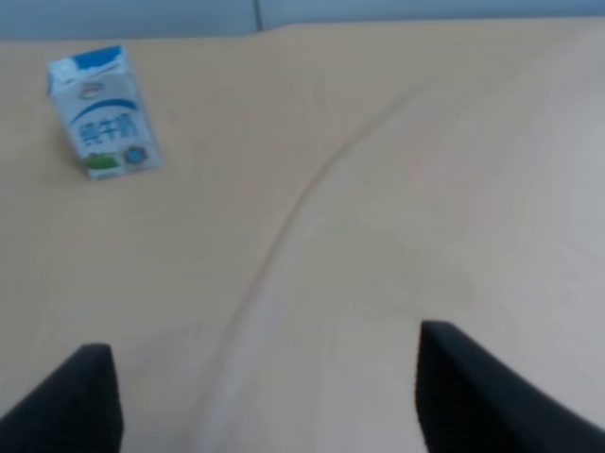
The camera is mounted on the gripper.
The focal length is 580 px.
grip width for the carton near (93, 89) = 6.6 cm
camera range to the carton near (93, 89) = 45.9 cm
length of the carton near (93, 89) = 10.7 cm
